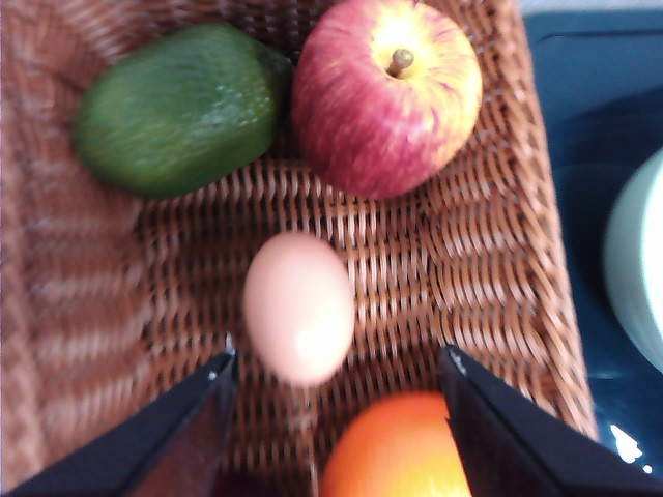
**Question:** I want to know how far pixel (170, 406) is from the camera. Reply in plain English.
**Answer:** It's about 9.4 centimeters away.

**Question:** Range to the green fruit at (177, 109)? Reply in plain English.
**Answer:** Roughly 15.9 centimeters.

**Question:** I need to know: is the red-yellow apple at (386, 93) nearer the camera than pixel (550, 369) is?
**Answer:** yes

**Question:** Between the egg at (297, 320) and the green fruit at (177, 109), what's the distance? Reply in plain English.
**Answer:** That's roughly 8.5 centimeters.

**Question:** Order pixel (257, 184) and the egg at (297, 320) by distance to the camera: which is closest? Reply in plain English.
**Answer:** The nearer one is the egg at (297, 320).

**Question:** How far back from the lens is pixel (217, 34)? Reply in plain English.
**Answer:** Depth: 16.7 centimeters.

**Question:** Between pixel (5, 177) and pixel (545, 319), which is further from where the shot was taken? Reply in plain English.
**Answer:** The farther one is pixel (545, 319).

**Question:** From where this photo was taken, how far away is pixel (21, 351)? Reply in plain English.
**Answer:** Approximately 14.4 centimeters.

